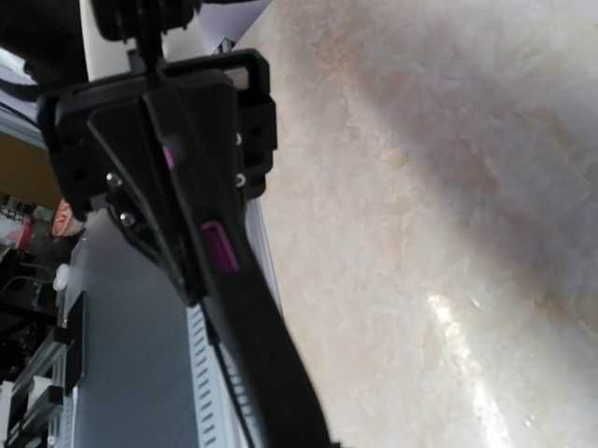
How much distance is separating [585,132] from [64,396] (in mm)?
757

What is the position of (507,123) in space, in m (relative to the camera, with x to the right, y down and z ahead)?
(0.130, -0.062, 0.273)

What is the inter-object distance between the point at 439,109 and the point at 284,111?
0.642ft

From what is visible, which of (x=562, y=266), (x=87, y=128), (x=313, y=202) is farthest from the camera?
(x=313, y=202)

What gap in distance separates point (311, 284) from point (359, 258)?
0.048 m

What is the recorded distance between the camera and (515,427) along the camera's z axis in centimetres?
21.1

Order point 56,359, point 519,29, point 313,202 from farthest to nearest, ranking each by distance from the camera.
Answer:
point 56,359
point 313,202
point 519,29

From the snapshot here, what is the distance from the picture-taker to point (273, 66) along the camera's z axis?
53.1 cm

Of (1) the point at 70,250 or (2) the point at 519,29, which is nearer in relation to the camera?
(2) the point at 519,29

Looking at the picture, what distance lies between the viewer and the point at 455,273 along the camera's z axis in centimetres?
26.9

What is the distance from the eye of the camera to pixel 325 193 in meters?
0.383

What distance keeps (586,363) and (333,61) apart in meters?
0.344

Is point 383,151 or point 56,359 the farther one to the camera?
point 56,359

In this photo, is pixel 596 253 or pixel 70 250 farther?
pixel 70 250

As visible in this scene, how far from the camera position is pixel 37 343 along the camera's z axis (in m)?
3.193

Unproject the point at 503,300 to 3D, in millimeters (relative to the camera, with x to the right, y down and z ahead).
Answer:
(111, 40, 240)

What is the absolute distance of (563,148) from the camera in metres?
0.240

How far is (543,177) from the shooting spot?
0.244 metres

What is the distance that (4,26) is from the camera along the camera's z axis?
7.79 inches

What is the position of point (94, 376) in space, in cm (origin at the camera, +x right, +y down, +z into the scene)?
(-27.7, 21.1, 61.5)

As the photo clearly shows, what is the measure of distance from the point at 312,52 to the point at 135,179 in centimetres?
36.7

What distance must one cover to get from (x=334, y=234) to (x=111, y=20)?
0.241m

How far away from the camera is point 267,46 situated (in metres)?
0.563
